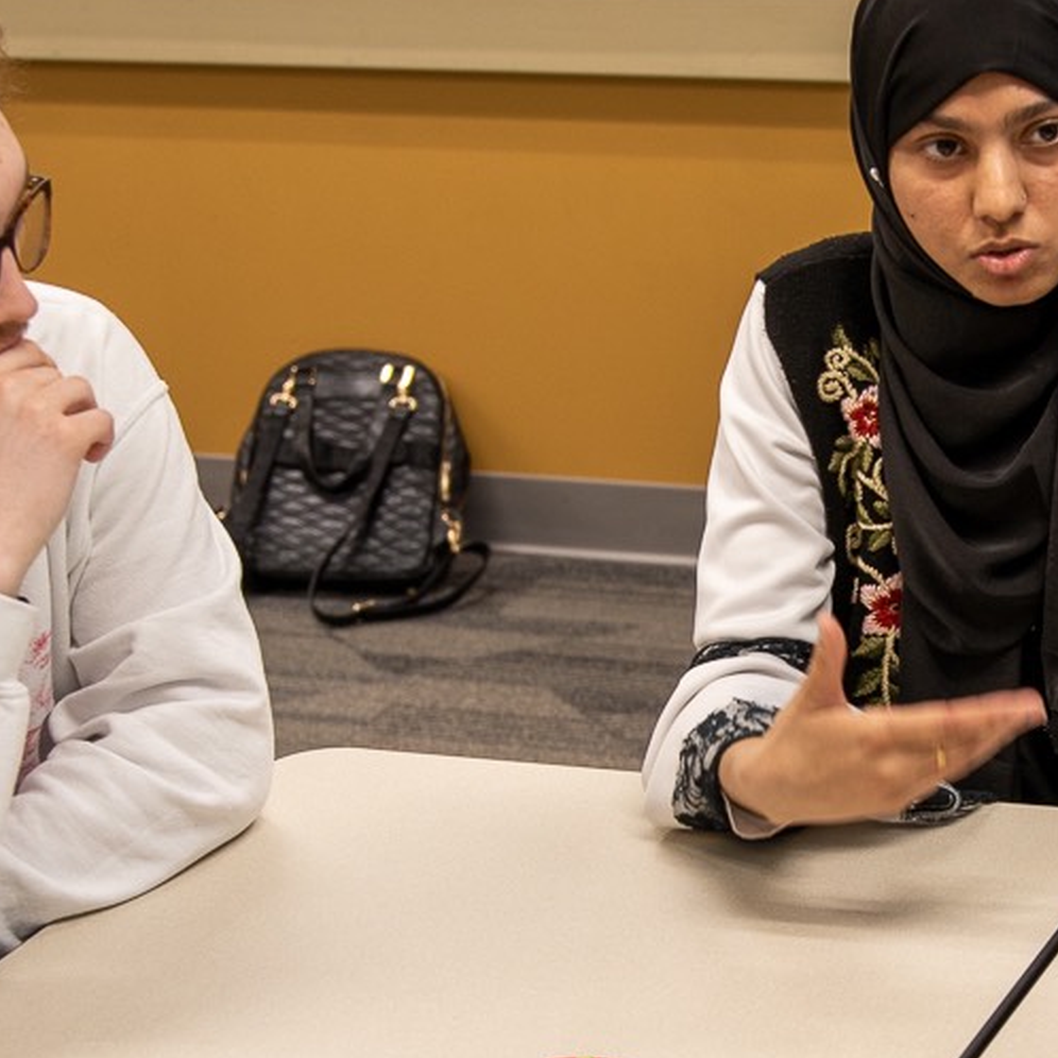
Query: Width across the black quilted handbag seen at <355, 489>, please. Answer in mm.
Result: roughly 312 millimetres
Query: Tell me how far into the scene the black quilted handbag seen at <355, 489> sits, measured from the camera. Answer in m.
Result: roughly 4.798 metres
